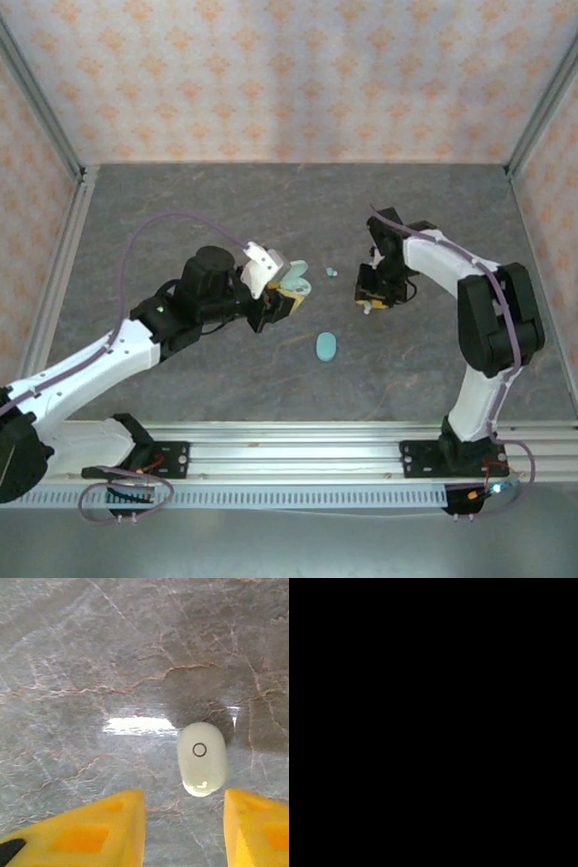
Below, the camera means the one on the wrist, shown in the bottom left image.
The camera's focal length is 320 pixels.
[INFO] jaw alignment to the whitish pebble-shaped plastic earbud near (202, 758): Right by 1cm, up by 1cm
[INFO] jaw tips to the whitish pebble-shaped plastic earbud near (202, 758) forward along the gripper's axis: 1cm
